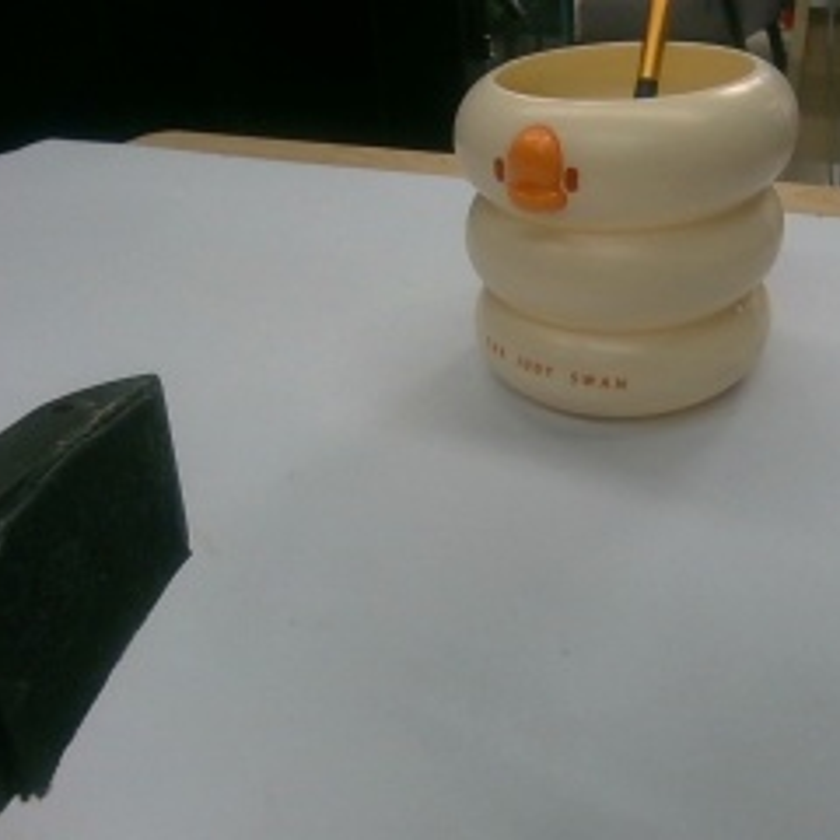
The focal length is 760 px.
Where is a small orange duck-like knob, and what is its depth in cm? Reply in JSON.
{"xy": [537, 169], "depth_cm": 20.0}
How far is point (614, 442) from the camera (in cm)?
24.1
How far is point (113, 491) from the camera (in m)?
0.077
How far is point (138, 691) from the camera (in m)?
0.180
